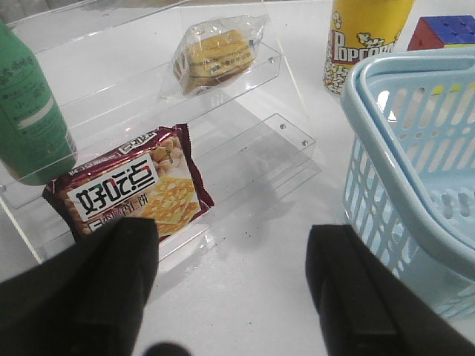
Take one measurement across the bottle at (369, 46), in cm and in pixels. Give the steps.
Physical span ≈ 9.4 cm
Edge pixels: (328, 41), (393, 49)
Apparent span = √((393 - 328)² + (49 - 41)²) = 65 px
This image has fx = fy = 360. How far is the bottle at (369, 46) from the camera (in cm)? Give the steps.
Distance = focal length · physical span / apparent span = 360 · 9.4 / 65 = 52.1 cm
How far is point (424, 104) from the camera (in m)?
0.383
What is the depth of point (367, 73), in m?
0.342
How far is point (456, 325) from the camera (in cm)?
36.2
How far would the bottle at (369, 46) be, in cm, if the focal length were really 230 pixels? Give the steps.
Distance = focal length · physical span / apparent span = 230 · 9.4 / 65 = 33.3 cm
